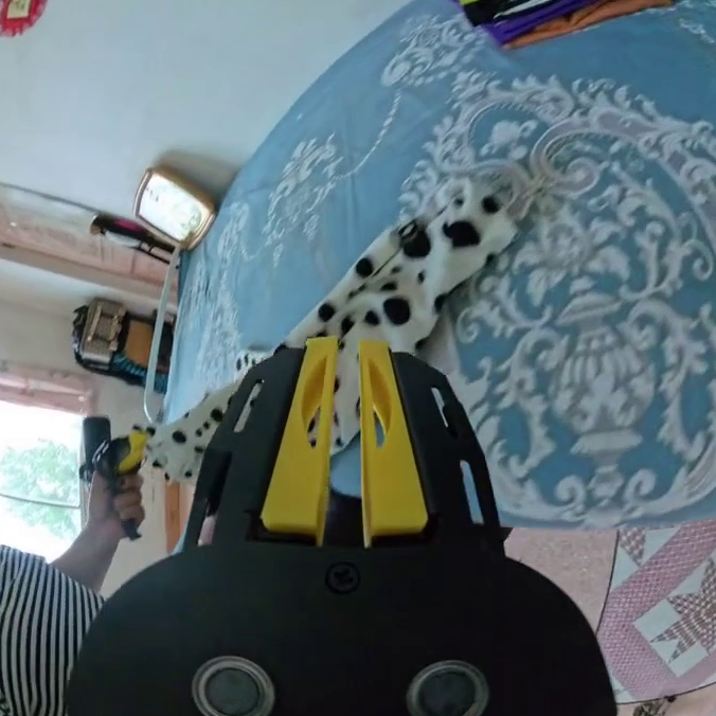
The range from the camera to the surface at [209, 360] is 37.1 in.
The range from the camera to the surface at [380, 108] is 19.1 in.
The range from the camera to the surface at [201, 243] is 56.0 in.
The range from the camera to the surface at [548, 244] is 9.6 in.
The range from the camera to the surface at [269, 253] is 28.6 in.
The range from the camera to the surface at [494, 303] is 11.0 in.
